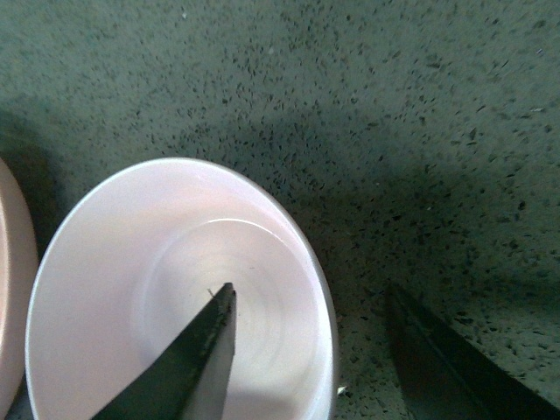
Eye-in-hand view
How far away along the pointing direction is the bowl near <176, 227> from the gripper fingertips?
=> 54mm.
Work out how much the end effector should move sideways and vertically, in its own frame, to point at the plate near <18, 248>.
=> 142mm to the left / 34mm down.
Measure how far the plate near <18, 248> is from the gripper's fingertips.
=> 161mm.
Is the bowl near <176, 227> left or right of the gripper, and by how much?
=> 54mm to the left.
